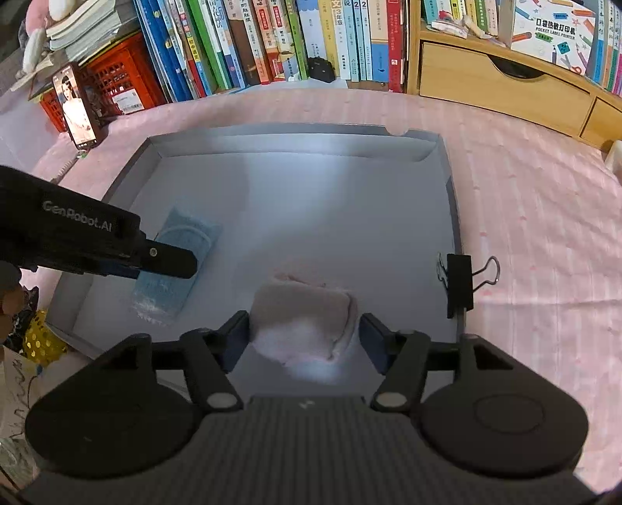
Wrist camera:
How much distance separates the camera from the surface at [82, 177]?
32.9 centimeters
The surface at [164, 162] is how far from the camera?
29.0 centimeters
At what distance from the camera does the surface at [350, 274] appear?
19.0 centimeters
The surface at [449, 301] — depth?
14.3 centimeters
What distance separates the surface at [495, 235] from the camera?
19.2 centimeters
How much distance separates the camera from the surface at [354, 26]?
28.3 centimeters
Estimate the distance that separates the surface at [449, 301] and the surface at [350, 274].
6.8 centimeters
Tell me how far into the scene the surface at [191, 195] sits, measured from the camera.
25.3 centimeters
